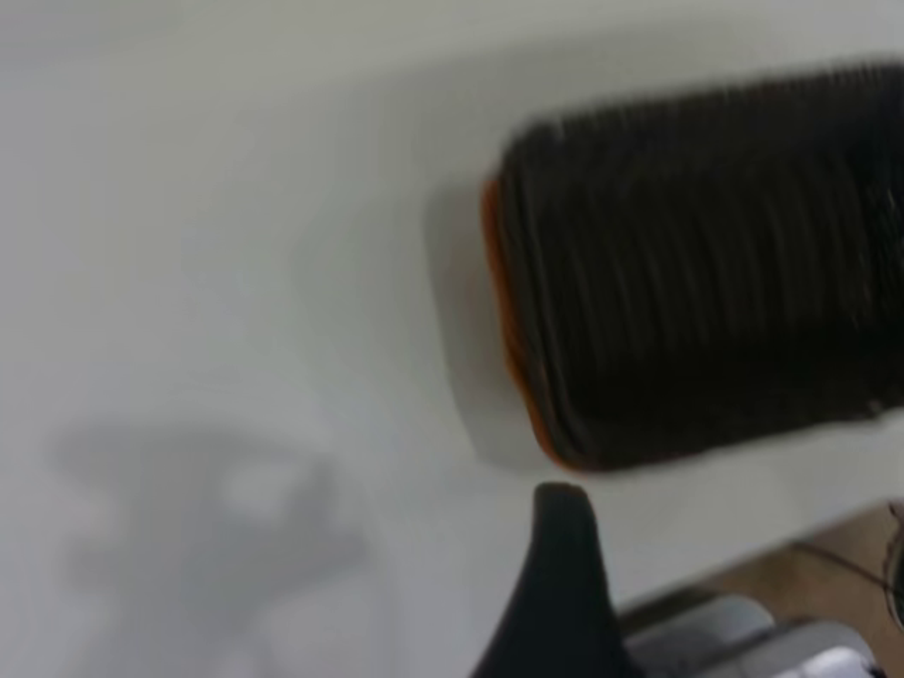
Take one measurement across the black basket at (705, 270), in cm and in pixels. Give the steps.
True span ≈ 21.3 cm
Edges: (685, 94), (740, 440)
Span in the image = √((740 − 685)² + (440 − 94)²) = 350 px
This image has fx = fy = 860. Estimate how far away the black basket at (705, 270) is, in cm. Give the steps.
Distance from the camera = focal length × true span ÷ span in the image = 860 × 21.3 ÷ 350 = 52.3 cm
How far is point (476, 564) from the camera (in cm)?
56.7
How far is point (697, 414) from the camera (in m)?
0.509
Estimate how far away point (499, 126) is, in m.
0.610
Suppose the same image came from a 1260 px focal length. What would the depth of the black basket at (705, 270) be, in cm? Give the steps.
Distance from the camera = focal length × true span ÷ span in the image = 1260 × 21.3 ÷ 350 = 76.7 cm
